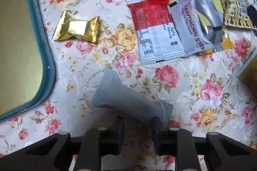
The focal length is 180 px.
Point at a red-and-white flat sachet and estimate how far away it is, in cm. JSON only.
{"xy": [155, 30], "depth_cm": 18.6}
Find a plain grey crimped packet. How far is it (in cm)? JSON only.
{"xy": [127, 98], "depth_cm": 18.3}
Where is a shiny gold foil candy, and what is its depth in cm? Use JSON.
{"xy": [76, 29], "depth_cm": 17.5}
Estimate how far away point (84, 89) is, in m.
0.19
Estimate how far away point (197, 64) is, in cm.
19.9
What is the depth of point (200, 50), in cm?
18.1
